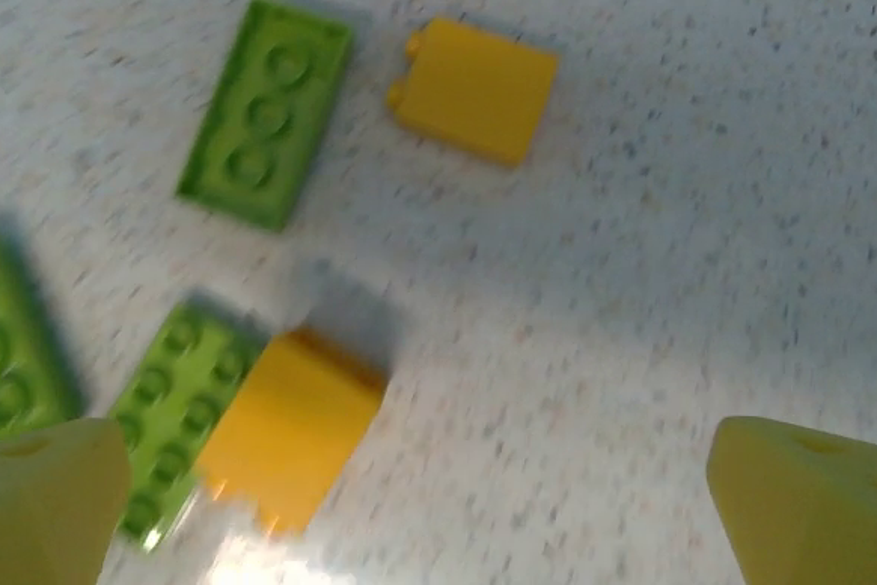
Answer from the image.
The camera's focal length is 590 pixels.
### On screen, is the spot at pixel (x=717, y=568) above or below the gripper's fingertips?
below

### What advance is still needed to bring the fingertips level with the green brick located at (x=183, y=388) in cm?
6 cm

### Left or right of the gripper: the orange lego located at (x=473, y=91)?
right

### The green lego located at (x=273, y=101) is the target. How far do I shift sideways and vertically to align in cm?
left 4 cm, up 3 cm

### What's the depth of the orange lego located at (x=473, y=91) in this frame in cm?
16 cm

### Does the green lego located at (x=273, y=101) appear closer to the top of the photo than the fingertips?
yes

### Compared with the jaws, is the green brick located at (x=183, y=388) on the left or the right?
left

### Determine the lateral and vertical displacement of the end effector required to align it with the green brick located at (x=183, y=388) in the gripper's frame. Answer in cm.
left 7 cm, down 4 cm

